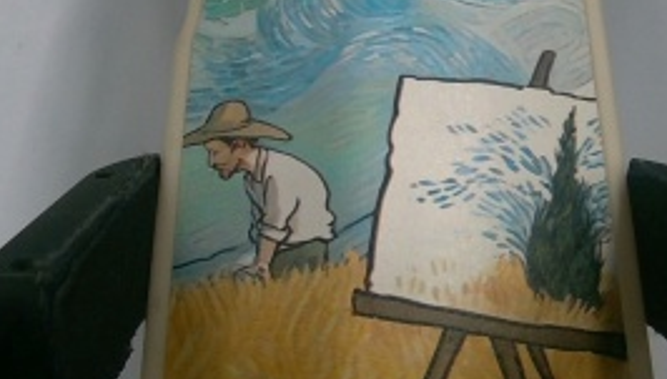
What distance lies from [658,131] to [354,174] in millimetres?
151

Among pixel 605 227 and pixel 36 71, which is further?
pixel 36 71

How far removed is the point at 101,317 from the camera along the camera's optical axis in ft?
0.235

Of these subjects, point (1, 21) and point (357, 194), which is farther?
point (1, 21)

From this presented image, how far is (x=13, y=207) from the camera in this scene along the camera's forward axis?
0.193 m

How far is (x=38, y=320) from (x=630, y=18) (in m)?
0.209

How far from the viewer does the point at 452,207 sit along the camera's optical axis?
8.0cm

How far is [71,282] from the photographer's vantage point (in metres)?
0.064

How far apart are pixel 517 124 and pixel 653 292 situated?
0.103 ft

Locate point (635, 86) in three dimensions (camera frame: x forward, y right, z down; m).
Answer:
(0.188, 0.107, -0.037)

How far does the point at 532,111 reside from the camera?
83 mm

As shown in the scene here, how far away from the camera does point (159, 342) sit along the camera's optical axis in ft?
0.258

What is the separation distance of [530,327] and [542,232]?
14 mm

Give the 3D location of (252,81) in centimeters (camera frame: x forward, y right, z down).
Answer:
(8.5, -1.3, -1.7)

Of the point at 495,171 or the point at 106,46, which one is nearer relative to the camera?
the point at 495,171

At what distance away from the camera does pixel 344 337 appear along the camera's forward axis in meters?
0.077

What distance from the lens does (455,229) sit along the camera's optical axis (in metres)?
0.079

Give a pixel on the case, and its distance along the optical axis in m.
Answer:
[314, 64], 0.085 m
